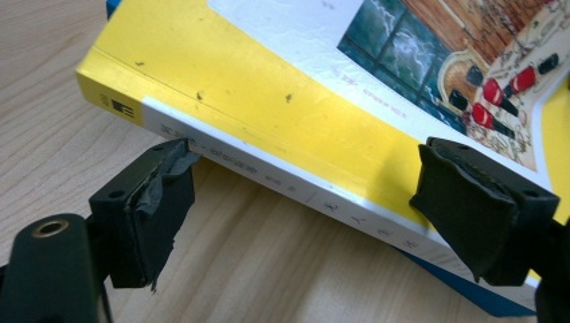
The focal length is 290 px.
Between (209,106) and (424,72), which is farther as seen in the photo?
(424,72)

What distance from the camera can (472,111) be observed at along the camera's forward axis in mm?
132

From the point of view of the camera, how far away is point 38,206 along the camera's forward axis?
0.111 m

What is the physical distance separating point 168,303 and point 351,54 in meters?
0.113

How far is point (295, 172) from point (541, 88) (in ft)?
0.480

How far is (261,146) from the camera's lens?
89mm

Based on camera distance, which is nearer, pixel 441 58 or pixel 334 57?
pixel 334 57

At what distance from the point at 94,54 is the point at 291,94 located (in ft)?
0.195

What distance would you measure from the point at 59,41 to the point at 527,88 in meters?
0.246

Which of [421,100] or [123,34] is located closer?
[123,34]

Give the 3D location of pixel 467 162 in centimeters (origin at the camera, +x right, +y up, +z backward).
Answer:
(4.9, 0.0, -7.7)

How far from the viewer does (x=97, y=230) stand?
0.217 feet

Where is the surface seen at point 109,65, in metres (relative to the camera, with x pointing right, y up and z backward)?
(-0.051, 0.028, -0.084)

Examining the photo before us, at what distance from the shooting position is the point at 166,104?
3.35 inches

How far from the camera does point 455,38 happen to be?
0.135 m

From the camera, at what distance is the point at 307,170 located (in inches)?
3.55

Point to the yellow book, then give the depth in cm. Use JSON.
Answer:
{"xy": [269, 88], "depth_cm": 9.5}

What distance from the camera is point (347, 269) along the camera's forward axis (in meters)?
0.132
